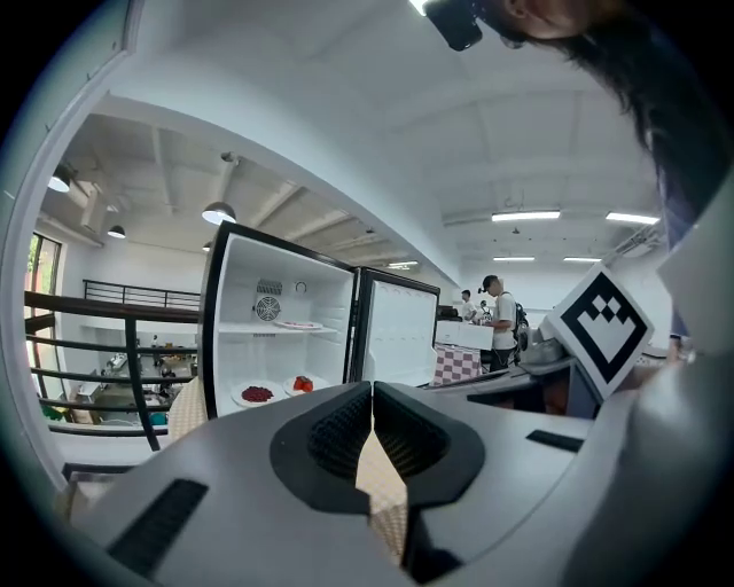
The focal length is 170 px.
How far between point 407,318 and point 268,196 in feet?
14.34

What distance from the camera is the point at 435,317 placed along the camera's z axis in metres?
0.74

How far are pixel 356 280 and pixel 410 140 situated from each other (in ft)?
9.31

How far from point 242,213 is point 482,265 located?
7272 millimetres

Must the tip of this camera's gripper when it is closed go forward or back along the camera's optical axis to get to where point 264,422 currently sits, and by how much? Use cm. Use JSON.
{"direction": "back", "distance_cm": 5.3}

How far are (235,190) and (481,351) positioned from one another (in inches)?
207.11

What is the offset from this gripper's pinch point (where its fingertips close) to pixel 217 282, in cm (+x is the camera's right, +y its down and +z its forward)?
(-29.5, -7.7, 15.8)

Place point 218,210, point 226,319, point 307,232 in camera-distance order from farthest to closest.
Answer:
point 307,232 > point 218,210 > point 226,319

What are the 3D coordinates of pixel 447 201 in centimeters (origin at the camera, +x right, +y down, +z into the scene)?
(168.6, -200.1, 324.1)

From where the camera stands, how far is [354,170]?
5.337ft

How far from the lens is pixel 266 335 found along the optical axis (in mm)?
540

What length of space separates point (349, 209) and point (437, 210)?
2671 mm

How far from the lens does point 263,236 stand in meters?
0.33

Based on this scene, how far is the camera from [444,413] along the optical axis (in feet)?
0.21

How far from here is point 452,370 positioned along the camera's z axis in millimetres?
1458

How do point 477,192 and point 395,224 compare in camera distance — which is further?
point 477,192

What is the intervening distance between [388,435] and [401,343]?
0.58m

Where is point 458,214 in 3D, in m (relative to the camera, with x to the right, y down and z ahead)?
(2.119, -1.898, 3.626)

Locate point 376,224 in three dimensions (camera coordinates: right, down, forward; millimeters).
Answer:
(104, -912, 2131)

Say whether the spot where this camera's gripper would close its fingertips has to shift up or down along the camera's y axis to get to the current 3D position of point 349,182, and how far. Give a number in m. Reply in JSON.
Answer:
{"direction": "up", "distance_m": 1.195}

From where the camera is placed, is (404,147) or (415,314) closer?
(415,314)

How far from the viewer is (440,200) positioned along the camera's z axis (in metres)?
3.27

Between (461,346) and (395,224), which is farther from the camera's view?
(395,224)

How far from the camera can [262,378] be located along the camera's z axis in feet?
1.67

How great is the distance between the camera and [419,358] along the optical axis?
26.91 inches

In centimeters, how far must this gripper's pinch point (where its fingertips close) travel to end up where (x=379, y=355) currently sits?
50.0

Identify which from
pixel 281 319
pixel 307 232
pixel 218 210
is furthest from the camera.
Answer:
pixel 307 232
